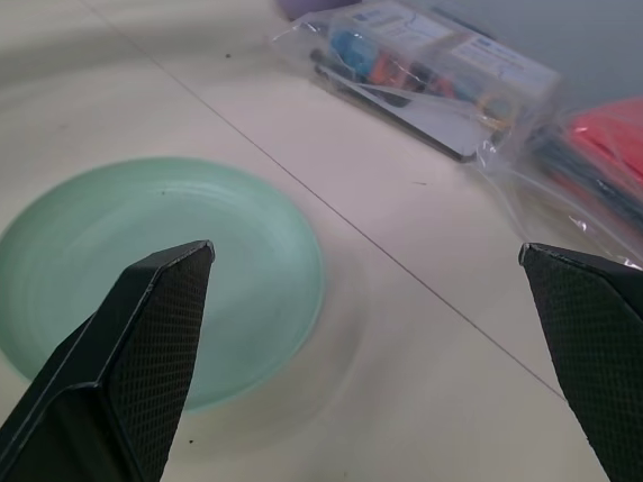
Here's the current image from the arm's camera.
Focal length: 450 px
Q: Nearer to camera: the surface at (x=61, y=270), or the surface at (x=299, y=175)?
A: The surface at (x=61, y=270).
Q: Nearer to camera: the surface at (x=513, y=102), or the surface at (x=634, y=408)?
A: The surface at (x=634, y=408).
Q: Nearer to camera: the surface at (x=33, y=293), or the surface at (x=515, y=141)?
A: The surface at (x=33, y=293).
